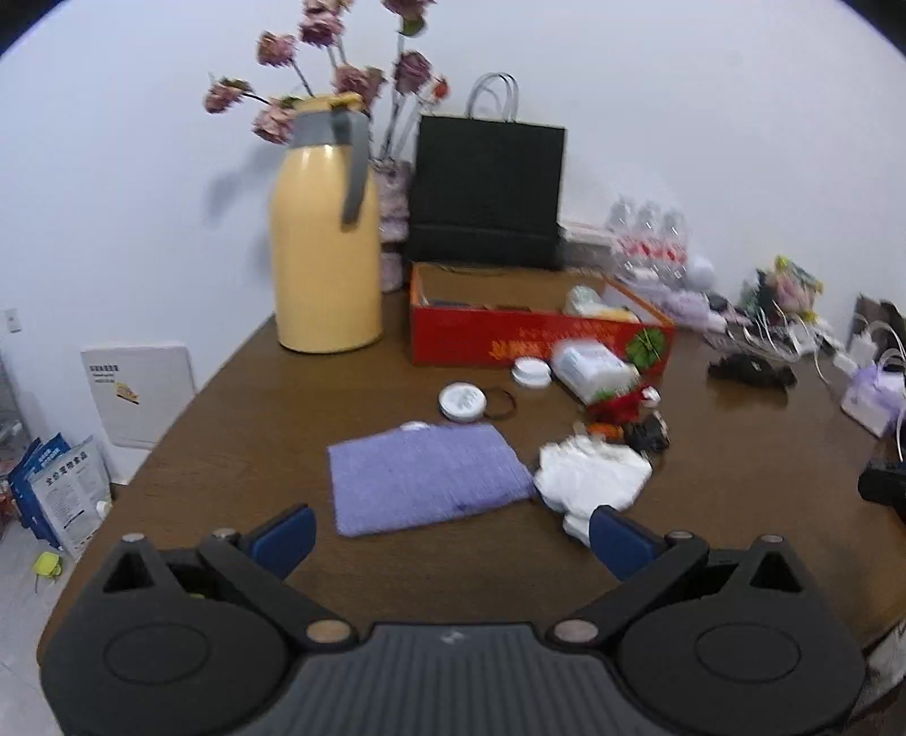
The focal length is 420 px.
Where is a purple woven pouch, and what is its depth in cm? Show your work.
Pixel: (397, 479)
Opposite edges: (333, 491), (516, 457)
Size in the image = sqrt((516 - 333)**2 + (491 - 457)**2) = 186 px
True size ~ 14.0 cm
Depth = focal length * true size / size in the image = 420 * 14.0 / 186 = 31.6 cm
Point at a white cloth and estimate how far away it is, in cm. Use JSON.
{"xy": [583, 474], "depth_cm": 31.0}
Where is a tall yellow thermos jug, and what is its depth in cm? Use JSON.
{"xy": [325, 215], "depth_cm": 40.7}
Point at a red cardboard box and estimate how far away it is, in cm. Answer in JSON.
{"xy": [467, 315], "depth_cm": 44.2}
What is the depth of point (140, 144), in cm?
61.2
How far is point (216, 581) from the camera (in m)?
0.076
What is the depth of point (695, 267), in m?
0.747
